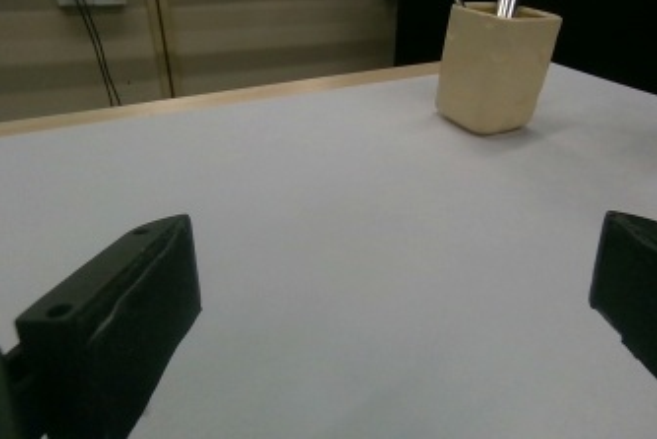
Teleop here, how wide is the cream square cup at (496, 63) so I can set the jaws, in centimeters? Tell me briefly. Around 10.0 cm across.
